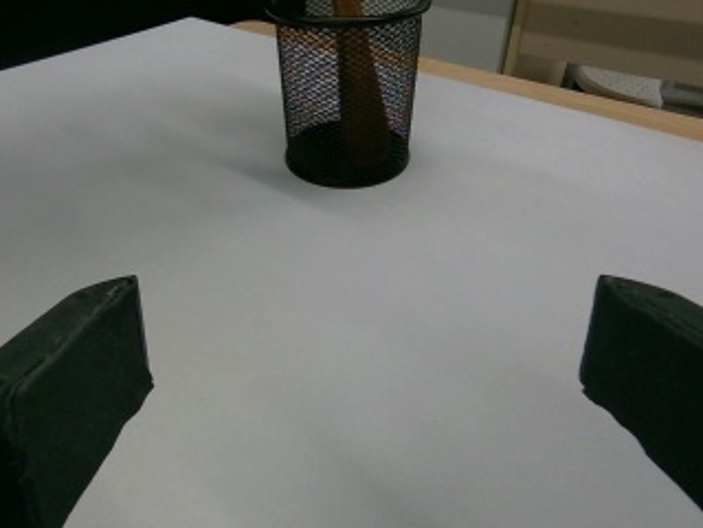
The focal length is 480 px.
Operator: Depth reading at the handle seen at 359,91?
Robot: 259 mm.
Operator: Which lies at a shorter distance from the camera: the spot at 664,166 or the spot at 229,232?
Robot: The spot at 229,232.
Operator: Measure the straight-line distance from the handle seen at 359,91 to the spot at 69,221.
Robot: 183 mm.
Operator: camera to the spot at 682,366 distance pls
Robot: 72 mm.
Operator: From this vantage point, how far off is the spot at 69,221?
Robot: 269 mm.
